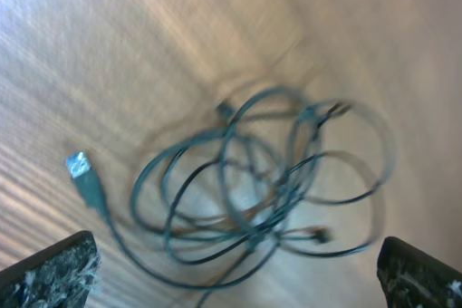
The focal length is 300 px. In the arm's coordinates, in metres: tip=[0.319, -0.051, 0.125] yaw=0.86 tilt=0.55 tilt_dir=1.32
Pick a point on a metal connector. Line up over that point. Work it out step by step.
Metal connector: at (79, 166)
Spot straight below the gripper: (146, 152)
Gap right in the picture ≈ -0.045 m
Gap up in the picture ≈ -0.004 m
Picture right, in the arm's axes = (cos(yaw), sin(yaw)) = (cos(0.86), sin(0.86)) = (0.652, 0.758)
Picture up, in the arm's axes = (-sin(yaw), cos(yaw)) = (-0.758, 0.652)
Move = gap right × picture right + gap up × picture up = -0.045 × (0.652, 0.758) + (-0.004) × (-0.758, 0.652) = (-0.026, -0.037) m
Goal = tip + move = (0.319, -0.051) + (-0.026, -0.037) = (0.293, -0.088) m
Distance to move = √((-0.026)² + (-0.037)²) = 0.045 m
Already lined up (within 0.02 m)? 0.045 ≥ 0.02, so no
